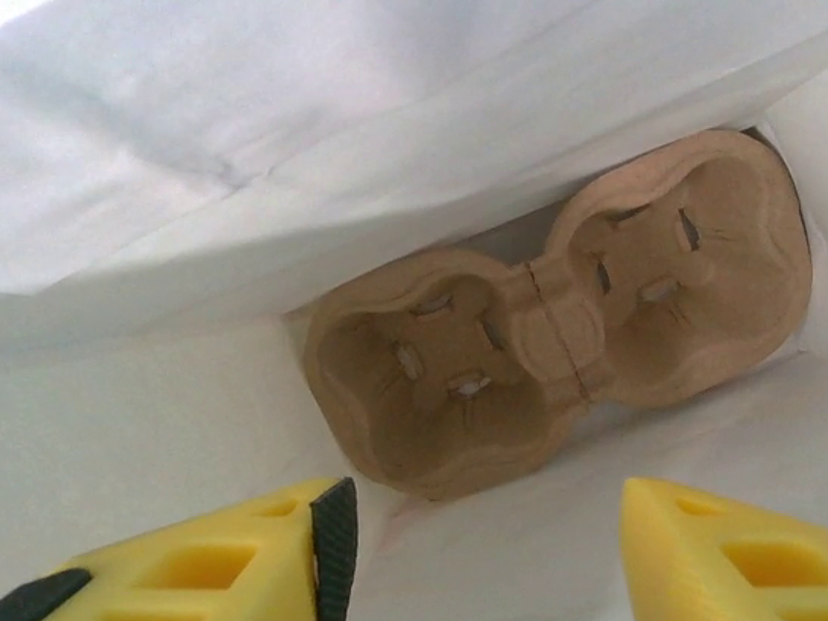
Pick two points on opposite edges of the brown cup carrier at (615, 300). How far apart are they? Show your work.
Physical size: about 21.8 cm
Opposite edges: (330, 423), (800, 222)
Size in the image = sqrt((800 - 330)^2 + (423 - 222)^2) = 511 px
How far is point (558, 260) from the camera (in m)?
0.238
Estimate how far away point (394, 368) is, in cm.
28.7
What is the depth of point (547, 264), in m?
0.239
